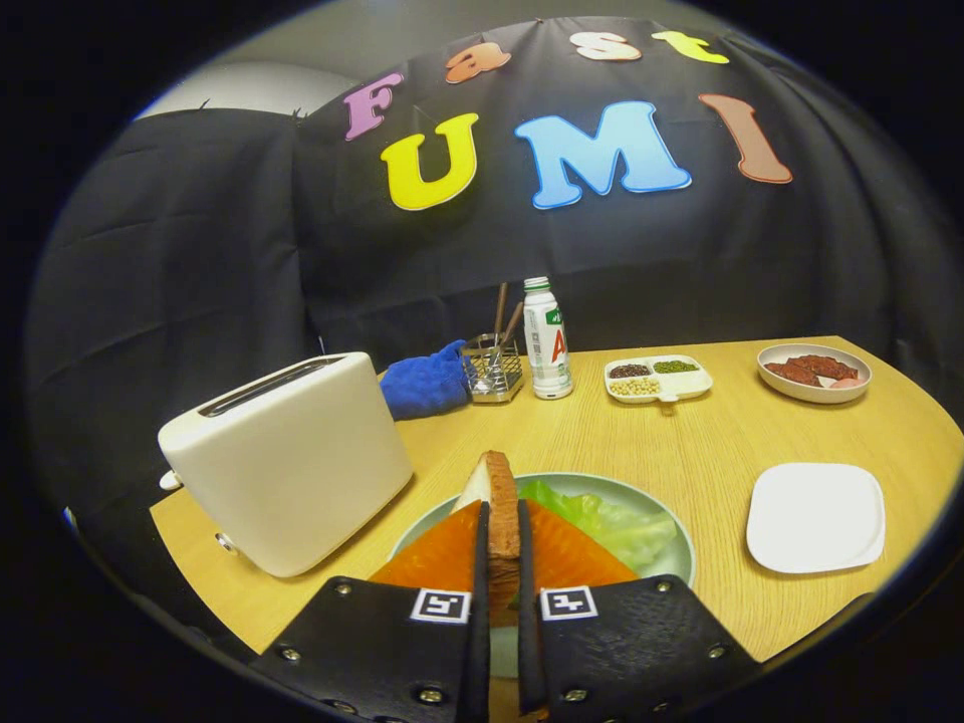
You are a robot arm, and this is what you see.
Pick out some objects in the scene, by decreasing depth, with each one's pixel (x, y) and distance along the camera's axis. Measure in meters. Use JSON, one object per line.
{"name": "colorful foam letter", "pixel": [408, 190], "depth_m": 0.720}
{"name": "metal wire basket", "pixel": [492, 368], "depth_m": 0.542}
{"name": "colorful foam letter", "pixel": [572, 141], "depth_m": 0.535}
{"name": "blue cloth", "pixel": [412, 388], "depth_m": 0.532}
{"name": "white bottle", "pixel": [546, 340], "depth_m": 0.484}
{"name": "white divided dish", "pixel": [675, 387], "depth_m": 0.431}
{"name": "white toaster", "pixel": [289, 463], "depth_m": 0.196}
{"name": "green lettuce", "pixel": [636, 538], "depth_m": 0.181}

